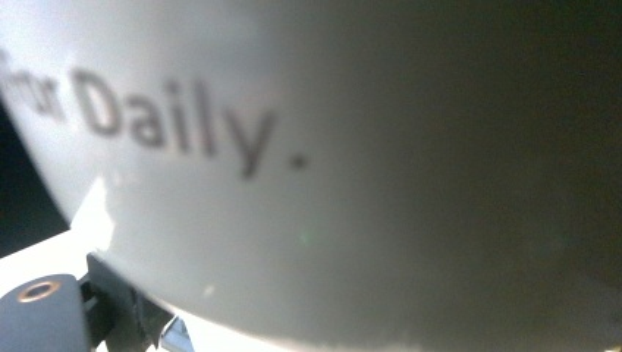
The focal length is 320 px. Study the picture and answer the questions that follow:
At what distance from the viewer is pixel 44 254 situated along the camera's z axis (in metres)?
0.465

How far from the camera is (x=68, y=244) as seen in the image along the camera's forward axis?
1.622ft
